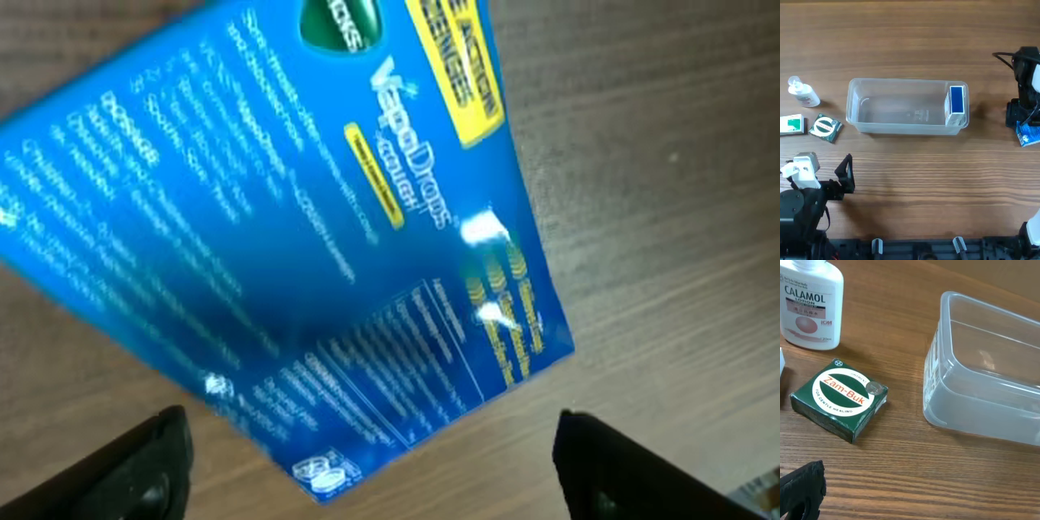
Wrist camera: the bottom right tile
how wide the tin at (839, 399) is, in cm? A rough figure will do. 7 centimeters
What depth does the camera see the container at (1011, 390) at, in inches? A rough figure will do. 8 inches
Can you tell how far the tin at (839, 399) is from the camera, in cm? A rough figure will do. 22 centimeters
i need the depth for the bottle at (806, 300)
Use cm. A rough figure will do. 22 centimeters
